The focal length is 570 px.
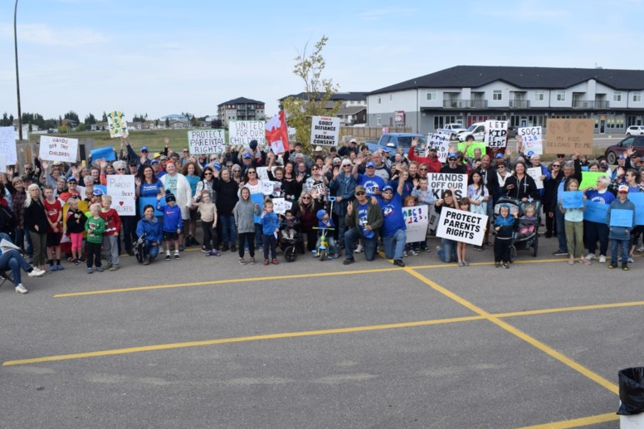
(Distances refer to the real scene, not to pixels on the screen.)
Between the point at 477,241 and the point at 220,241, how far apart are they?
5.75 meters

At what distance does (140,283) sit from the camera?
10.5m

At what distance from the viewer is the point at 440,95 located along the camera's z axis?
77.8 m

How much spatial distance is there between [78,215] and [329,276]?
5.29m

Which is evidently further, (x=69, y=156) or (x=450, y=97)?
(x=450, y=97)

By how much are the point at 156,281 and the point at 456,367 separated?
20.0ft

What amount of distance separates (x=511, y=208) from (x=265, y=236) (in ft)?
16.5

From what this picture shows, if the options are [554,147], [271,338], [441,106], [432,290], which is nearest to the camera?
[271,338]

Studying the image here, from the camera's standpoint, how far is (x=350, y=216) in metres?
11.8

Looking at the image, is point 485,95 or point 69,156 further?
point 485,95

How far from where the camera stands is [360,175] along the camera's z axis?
13.2m

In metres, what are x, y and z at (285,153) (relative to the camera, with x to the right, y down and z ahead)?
(-1.09, -1.78, 16.78)

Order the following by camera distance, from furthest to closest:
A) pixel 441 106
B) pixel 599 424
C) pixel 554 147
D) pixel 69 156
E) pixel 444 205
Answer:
pixel 441 106
pixel 554 147
pixel 69 156
pixel 444 205
pixel 599 424

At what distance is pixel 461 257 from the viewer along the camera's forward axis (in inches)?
463

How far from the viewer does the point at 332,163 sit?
46.0 ft

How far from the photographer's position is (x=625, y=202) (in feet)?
36.6

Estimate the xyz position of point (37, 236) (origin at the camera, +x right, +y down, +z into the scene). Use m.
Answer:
(-5.69, 0.45, 11.29)

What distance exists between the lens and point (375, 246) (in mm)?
12023

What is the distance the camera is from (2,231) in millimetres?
11023

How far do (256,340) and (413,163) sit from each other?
7.13 metres

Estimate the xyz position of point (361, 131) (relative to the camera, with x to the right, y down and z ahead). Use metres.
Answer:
(4.68, -9.89, 68.46)

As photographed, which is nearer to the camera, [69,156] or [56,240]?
[56,240]

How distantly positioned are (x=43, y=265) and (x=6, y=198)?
5.30 feet
